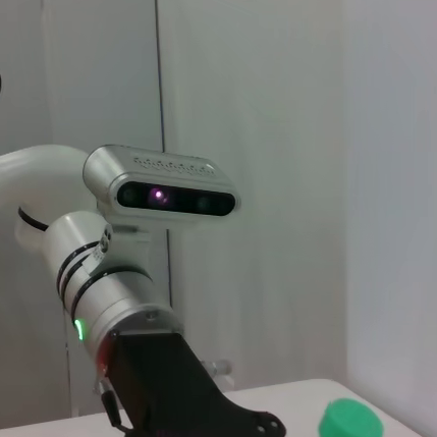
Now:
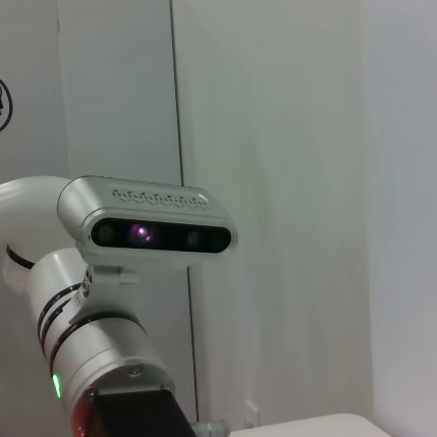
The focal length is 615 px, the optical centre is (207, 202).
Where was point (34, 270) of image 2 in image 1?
[48, 231]
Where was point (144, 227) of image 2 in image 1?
[161, 191]
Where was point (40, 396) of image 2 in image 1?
[22, 370]
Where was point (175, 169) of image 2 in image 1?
[159, 149]
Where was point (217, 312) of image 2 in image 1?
[198, 288]
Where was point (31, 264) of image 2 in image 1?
[45, 226]
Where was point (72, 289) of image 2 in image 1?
[88, 247]
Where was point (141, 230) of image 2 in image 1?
[158, 194]
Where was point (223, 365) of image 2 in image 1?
[203, 339]
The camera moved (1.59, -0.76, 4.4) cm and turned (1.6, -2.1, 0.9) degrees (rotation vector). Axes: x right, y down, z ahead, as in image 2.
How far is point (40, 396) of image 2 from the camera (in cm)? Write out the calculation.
Same point in image 1: (22, 370)
Lens distortion: small
Without the rotation = (22, 370) rotated by (-1.6, 2.1, -0.9) degrees = (48, 389)
Disparity in x = 48 - 40 = 8 px, too small to triangulate
Depth ≈ 200.4 cm
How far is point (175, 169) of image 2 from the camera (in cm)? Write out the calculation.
Same point in image 1: (159, 149)
Lens distortion: small
Without the rotation = (159, 149) rotated by (-1.6, 2.1, -0.9) degrees = (181, 167)
Disparity in x = 181 - 175 = 6 px, too small to triangulate
Depth ≈ 201.3 cm
